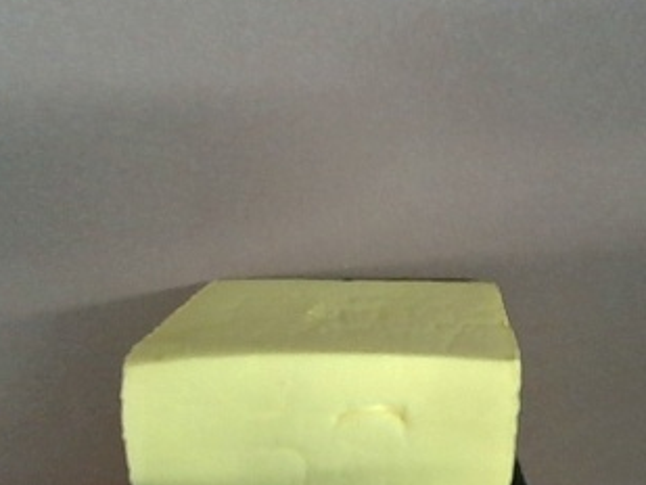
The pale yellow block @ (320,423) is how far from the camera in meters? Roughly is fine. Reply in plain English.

Measured from the camera, the pale yellow block @ (320,423) is 0.12 metres away.

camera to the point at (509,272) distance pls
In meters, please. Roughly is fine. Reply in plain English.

The camera sees the point at (509,272) at a depth of 0.18 metres.

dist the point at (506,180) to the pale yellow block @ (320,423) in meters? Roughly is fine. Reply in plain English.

The Euclidean distance from the point at (506,180) to the pale yellow block @ (320,423) measures 0.08 metres.

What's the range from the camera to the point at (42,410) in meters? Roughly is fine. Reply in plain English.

The z-distance from the camera to the point at (42,410) is 0.19 metres.

